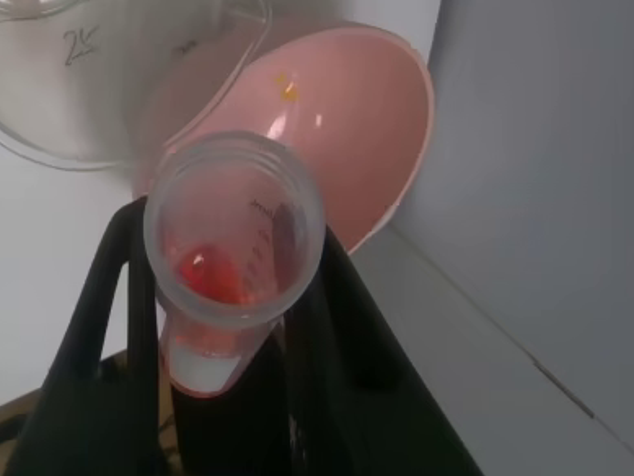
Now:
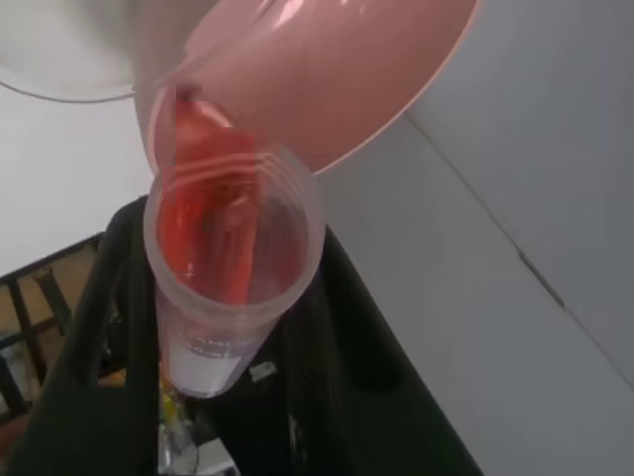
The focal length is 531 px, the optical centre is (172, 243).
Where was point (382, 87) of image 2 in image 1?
[362, 196]
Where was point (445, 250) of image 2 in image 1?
[462, 366]
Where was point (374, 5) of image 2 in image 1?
[344, 127]
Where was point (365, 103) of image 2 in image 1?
[350, 211]
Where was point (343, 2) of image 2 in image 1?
[317, 125]
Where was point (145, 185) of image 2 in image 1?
hidden
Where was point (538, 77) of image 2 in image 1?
[510, 186]
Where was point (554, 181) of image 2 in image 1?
[550, 283]
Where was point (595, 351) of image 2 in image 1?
out of view
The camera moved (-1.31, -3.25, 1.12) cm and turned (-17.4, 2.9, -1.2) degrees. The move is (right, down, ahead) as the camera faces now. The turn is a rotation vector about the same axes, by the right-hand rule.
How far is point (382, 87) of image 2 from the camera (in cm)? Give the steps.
Same point in image 1: (362, 196)
Lens distortion: small
Corrected for the turn = (362, 196) rotated by (17.4, -2.9, 1.2) degrees = (348, 30)
Disparity in y = 30 − 87 = -57 px
Pixels from centre = 30 − 243 = -213 px
Depth = (focal length × move down − pixels from centre × move ahead) / disparity = (531 × (-3.25) − (-213) × 1.12) / (-57) = (-1725.75 − (-238.56)) / (-57) = -1487.19 / (-57) = 26.1 cm
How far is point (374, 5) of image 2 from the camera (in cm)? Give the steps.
Same point in image 1: (344, 127)
Lens distortion: small
Corrected for the turn = (344, 127) rotated by (17.4, -2.9, 1.2) degrees = (338, -53)
Disparity in y = -53 − 5 = -58 px
Pixels from centre = -53 − 243 = -296 px
Depth = (focal length × move down − pixels from centre × move ahead) / disparity = (531 × (-3.25) − (-296) × 1.12) / (-58) = (-1725.75 − (-331.52)) / (-58) = -1394.23 / (-58) = 24.0 cm
